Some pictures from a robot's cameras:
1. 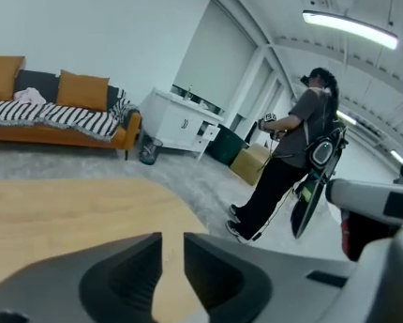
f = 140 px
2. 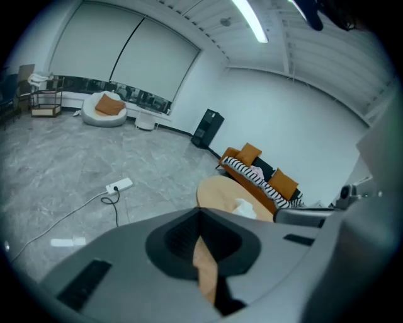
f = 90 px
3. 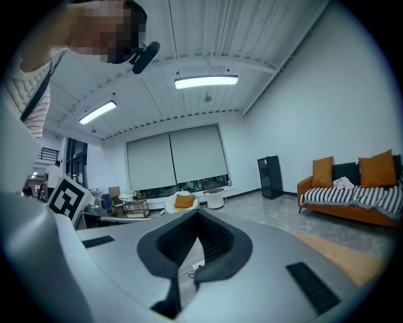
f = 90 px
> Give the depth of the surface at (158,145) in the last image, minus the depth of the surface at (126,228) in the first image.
109 inches
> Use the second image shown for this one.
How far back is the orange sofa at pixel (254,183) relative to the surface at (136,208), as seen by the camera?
approximately 29 inches
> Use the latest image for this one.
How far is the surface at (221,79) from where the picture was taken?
approximately 53 inches
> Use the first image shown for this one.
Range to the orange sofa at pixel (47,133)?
approximately 27 inches
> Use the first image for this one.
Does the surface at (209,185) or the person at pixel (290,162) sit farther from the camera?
the surface at (209,185)
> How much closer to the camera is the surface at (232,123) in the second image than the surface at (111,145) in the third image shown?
25 inches
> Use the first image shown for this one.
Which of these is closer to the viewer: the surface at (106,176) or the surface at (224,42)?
the surface at (106,176)
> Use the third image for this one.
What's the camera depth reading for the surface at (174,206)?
approximately 92 inches
